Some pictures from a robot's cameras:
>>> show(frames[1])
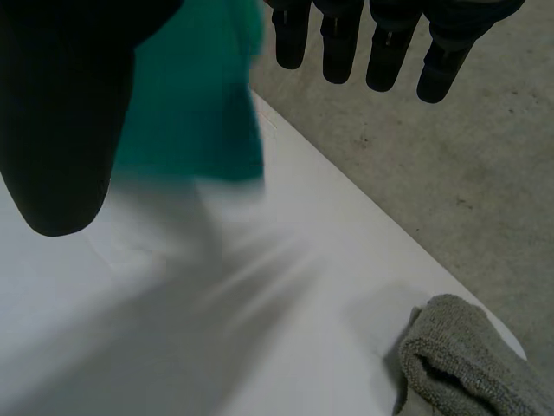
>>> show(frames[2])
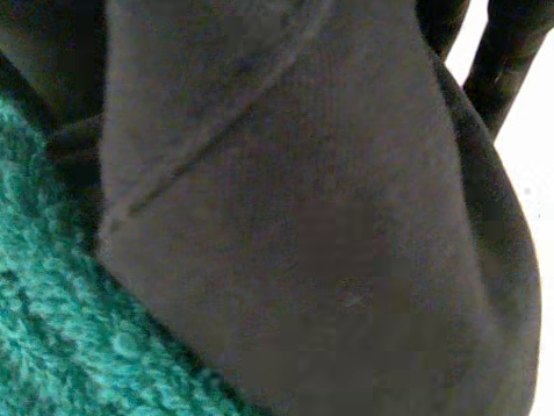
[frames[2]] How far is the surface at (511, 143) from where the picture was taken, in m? 0.481
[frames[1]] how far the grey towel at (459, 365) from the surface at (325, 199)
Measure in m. 0.294
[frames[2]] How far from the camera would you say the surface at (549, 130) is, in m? 0.472
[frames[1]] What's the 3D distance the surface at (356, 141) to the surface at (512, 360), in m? 0.438
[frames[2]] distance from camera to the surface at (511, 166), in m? 0.477
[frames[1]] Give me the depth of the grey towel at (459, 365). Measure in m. 0.249
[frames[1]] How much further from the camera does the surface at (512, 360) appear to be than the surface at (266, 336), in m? 0.087
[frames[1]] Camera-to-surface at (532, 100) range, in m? 0.527
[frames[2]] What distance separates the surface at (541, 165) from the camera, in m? 0.469
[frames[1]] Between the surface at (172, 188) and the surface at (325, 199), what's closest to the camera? surface at (172, 188)
